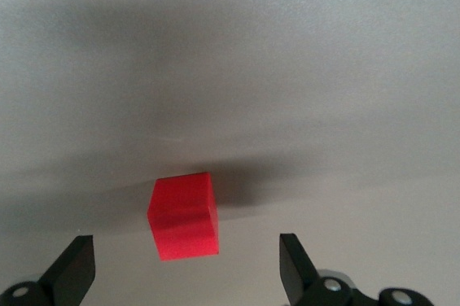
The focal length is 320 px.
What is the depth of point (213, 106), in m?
0.183
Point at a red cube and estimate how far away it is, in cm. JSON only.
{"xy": [183, 220], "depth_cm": 17.4}
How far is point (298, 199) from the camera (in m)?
0.208
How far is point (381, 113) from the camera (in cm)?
18.5
